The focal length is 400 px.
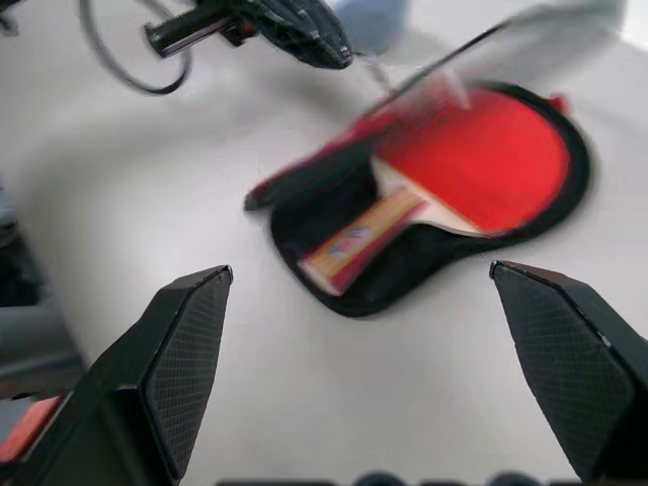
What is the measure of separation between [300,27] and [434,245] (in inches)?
5.82

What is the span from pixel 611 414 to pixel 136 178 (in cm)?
31.3

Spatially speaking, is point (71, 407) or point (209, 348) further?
point (209, 348)

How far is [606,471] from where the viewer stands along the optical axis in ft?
0.211

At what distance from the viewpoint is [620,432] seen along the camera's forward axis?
0.202 feet

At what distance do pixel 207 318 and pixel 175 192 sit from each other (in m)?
0.233

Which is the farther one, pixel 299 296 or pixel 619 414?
pixel 299 296

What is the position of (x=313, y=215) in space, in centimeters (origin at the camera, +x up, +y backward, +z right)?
(1.8, -26.5, -0.4)

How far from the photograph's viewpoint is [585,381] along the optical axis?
0.225 feet

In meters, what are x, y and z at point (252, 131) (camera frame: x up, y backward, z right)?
(0.090, -0.320, -0.053)

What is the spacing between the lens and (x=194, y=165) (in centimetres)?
30.9

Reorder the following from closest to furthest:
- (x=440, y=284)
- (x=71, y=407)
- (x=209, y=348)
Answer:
(x=71, y=407) → (x=209, y=348) → (x=440, y=284)

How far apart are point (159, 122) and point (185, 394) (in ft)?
0.997

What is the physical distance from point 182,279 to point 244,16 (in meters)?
0.198

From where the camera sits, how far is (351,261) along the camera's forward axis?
246 mm

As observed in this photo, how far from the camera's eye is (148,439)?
0.062 m

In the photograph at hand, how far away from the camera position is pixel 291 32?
0.212 meters

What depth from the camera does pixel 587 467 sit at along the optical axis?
0.222 ft

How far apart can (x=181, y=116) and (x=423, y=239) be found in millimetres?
220

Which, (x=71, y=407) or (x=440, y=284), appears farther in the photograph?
(x=440, y=284)

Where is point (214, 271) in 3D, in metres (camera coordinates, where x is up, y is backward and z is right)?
(-0.007, -0.097, -0.026)

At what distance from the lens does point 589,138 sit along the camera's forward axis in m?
0.306

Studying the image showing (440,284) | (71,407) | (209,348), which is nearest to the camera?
(71,407)
